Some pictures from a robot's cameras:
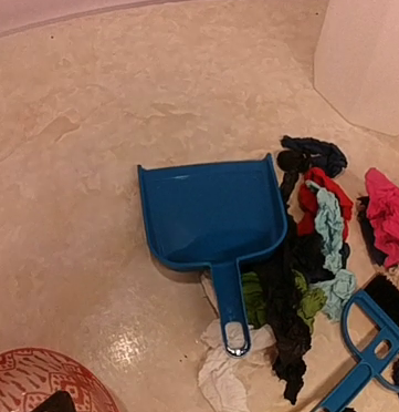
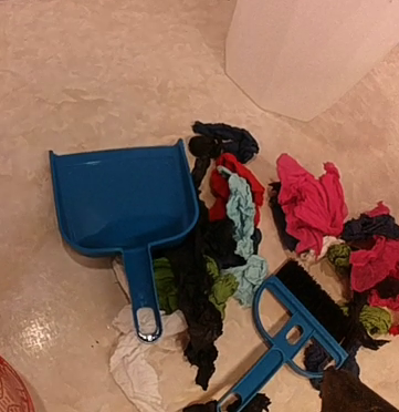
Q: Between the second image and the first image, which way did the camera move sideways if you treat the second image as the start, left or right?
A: left
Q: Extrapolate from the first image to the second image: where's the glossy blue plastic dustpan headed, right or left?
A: left
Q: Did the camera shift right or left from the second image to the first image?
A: left
